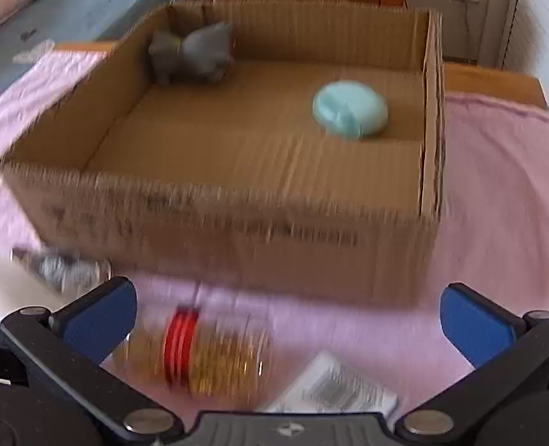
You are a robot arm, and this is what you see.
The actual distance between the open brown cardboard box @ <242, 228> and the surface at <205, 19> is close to 27 centimeters.
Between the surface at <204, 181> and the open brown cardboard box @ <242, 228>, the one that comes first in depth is the open brown cardboard box @ <242, 228>.
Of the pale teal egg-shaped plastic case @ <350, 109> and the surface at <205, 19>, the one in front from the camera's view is the pale teal egg-shaped plastic case @ <350, 109>.
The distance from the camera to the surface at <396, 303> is 25 centimeters.
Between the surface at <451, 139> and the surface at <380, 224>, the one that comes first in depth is the surface at <380, 224>.
